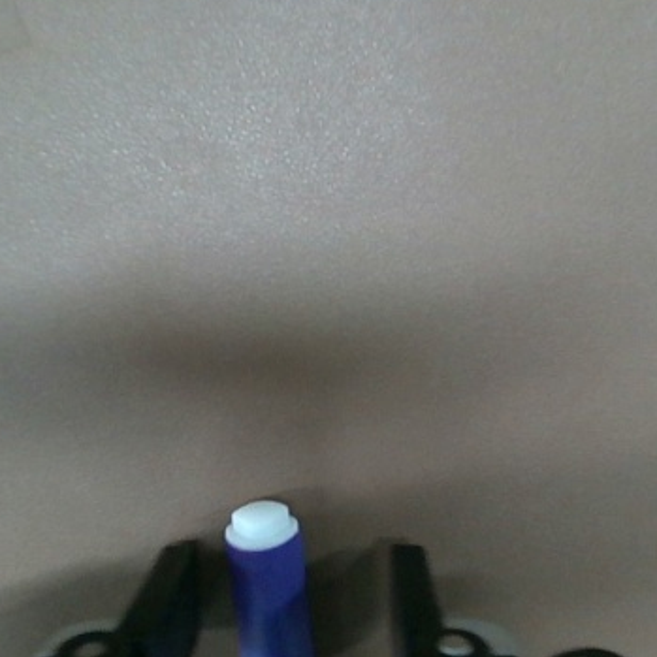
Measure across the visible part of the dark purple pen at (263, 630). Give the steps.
Physical span ≈ 1.4 cm
Opposite edges: (238, 634), (309, 625)
Span in the image = √((309 - 238)² + (634 - 625)²) = 72 px
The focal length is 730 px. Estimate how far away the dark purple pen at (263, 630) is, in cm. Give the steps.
Distance = focal length · physical span / span in the image = 730 · 1.4 / 72 = 14.2 cm
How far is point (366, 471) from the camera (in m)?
0.154
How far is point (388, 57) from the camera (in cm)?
14.4
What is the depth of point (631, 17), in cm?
14.9
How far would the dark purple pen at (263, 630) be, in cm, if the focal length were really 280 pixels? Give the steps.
Distance = focal length · physical span / span in the image = 280 · 1.4 / 72 = 5.4 cm
